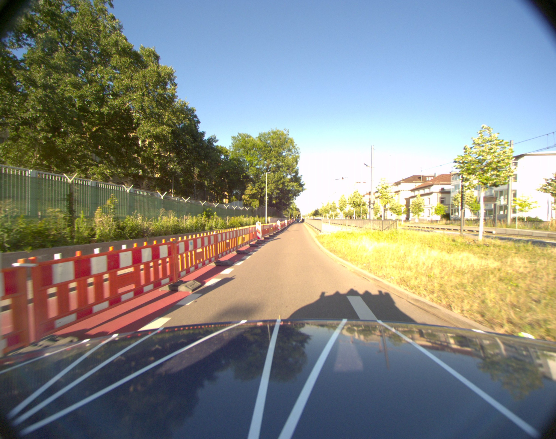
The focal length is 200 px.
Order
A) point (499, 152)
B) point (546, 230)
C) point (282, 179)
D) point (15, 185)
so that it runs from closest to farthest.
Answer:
point (15, 185)
point (499, 152)
point (546, 230)
point (282, 179)

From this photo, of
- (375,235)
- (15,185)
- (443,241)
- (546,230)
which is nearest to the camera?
(15,185)

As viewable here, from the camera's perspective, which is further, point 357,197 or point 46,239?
point 357,197

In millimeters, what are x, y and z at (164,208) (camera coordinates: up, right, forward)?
(870, -7824, 13343)

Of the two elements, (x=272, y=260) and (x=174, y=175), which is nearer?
(x=272, y=260)

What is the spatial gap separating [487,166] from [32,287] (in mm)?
13739

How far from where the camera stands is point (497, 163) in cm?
819

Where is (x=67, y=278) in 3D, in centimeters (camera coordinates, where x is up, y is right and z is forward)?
(-76, -283, 261)

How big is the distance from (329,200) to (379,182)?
39.8 meters

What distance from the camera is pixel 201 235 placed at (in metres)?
11.8

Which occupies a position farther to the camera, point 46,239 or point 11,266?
point 46,239

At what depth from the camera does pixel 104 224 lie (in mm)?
6845

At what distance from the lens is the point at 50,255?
5298 millimetres

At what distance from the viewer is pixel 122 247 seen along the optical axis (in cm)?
713

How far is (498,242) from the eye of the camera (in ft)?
31.5

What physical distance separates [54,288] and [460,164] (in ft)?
45.5

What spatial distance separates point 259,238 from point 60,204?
879 cm

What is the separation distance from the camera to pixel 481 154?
8.91 m

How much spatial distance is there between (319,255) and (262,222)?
67.8 feet

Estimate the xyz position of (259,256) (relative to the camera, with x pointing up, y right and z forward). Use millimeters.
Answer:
(-1527, -883, 8624)

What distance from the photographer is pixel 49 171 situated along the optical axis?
14132 millimetres

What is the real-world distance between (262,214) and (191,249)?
108 ft

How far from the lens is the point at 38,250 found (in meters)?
5.18
